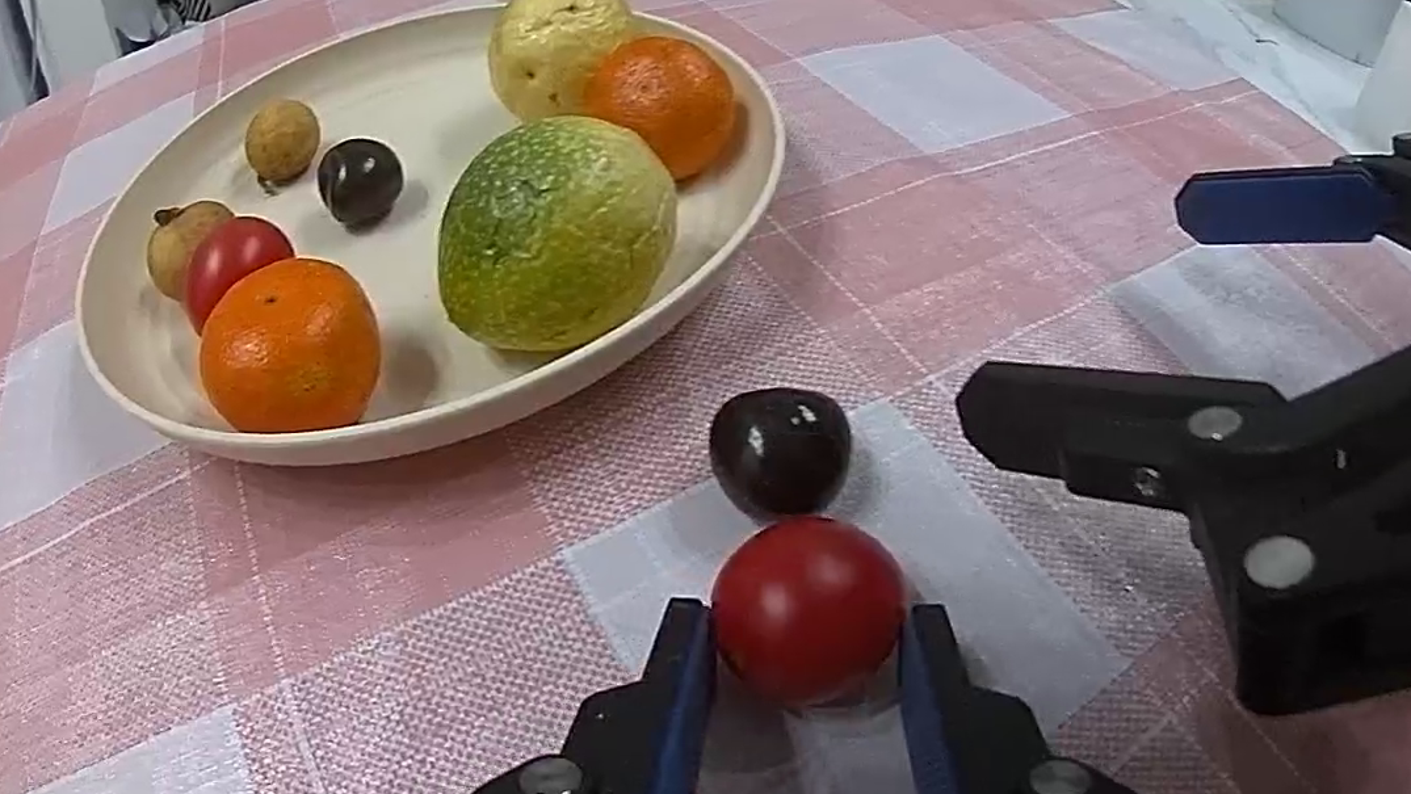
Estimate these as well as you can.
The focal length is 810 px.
Prompt: Cutting the print down the middle and keeping only the left piece, would you still have most of the smaller red tomato at x=239, y=247?
Response: yes

Prompt: Which direction, left or right from the camera's perspective, does the smaller red tomato at x=239, y=247 travel if someone pushes it directly away from the larger red tomato at x=809, y=603?
Response: left

Prompt: If a card slides sideways across the lens and the green-yellow fruit at x=561, y=218 is still visible after the larger red tomato at x=809, y=603 is hidden, which side did the card come from, left or right?
Response: right

